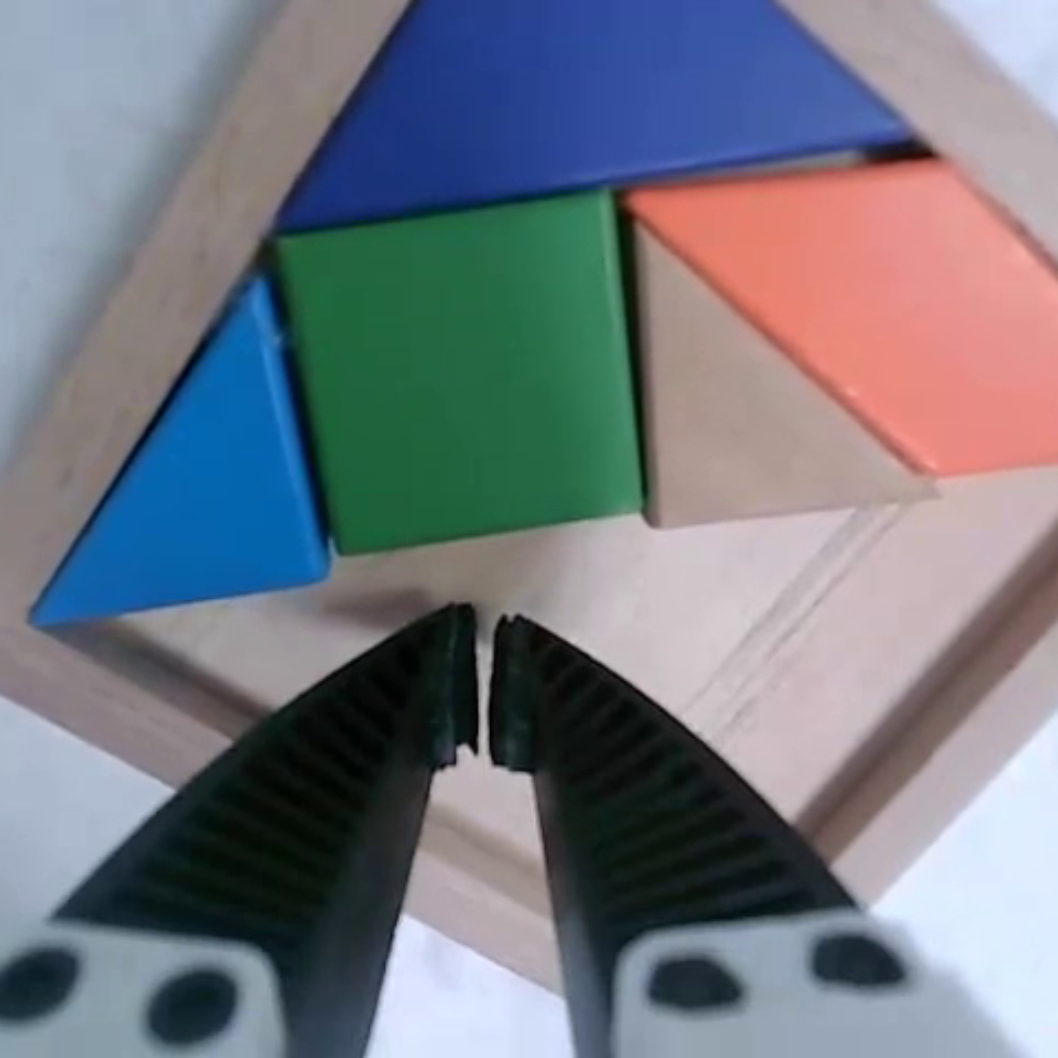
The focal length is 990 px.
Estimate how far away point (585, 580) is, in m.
0.128
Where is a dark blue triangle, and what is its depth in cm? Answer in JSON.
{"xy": [492, 100], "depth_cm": 10.5}
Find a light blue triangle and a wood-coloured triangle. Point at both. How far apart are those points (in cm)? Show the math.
Light blue triangle: pixel (208, 516), depth: about 11.5 cm
Wood-coloured triangle: pixel (746, 439), depth: about 11.6 cm
Offset in the image plane: about 6.3 cm
Depth offset = 11.6 - 11.5 = 0.1 cm
Straight-line distance = sqrt(offset in the image plane^2 + depth offset^2) = sqrt(6.3^2 + 0.1^2) = 6.3 cm
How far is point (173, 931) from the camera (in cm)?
8.0
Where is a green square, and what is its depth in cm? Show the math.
Pixel: (461, 351)
Opposite edges: (308, 397), (629, 351)
Size in pixels = sqrt((629 - 308)^2 + (397 - 351)^2) = 324 px
True size: about 3.6 cm
Depth = focal length * true size / size in pixels = 990 * 3.6 / 324 = 11.0 cm
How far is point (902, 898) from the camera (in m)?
0.147
